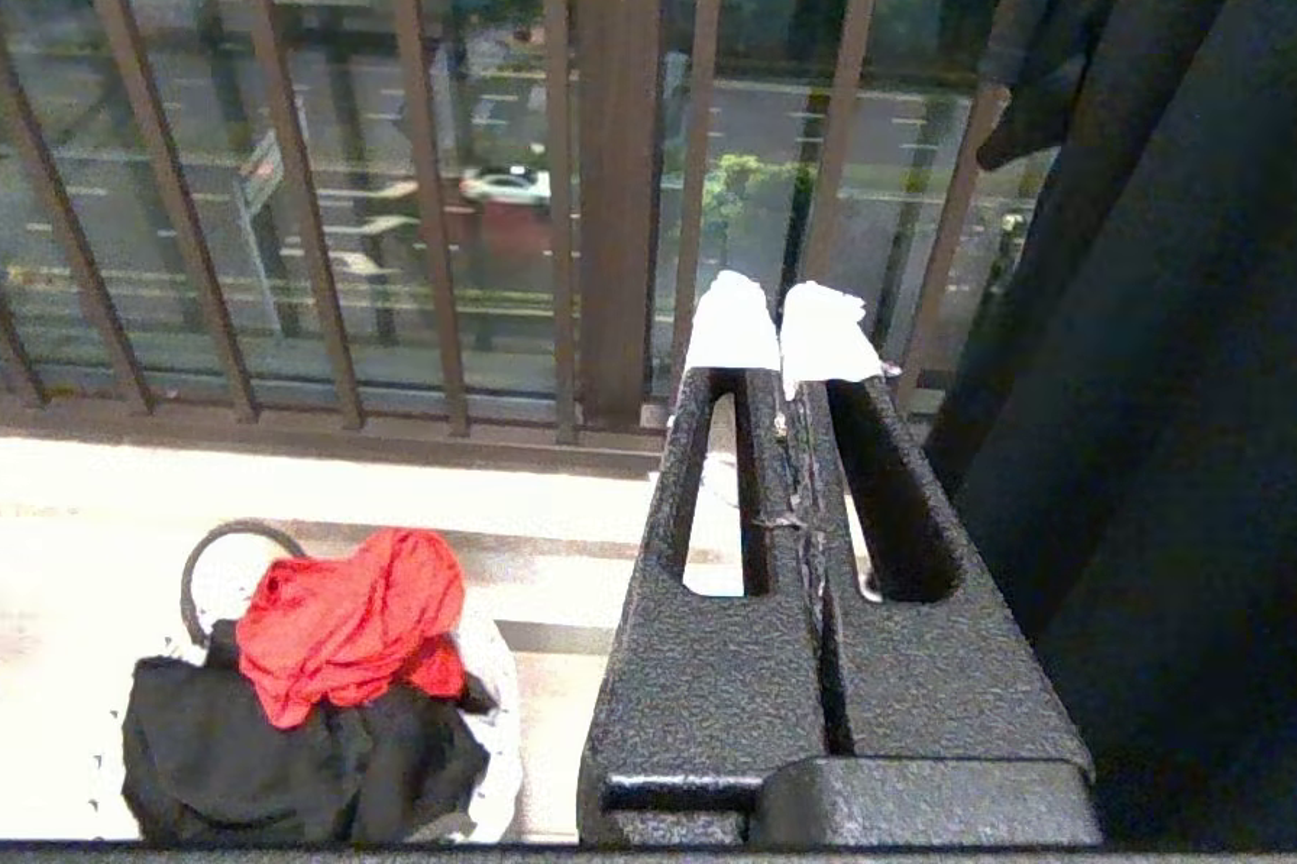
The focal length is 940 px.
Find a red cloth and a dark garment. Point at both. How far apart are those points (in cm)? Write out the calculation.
Red cloth: at (352, 612), depth: about 87.6 cm
Dark garment: at (298, 748), depth: about 82.4 cm
Offset in the image plane: about 11.1 cm
Depth offset = 87.6 - 82.4 = 5.2 cm
Straight-line distance = sqrt(offset in the image plane^2 + depth offset^2) = sqrt(11.1^2 + 5.2^2) = 12.3 cm
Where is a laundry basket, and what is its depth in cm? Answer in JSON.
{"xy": [495, 748], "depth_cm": 87.0}
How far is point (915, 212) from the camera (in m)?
0.945
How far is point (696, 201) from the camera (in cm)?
95.2
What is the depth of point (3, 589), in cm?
128.1
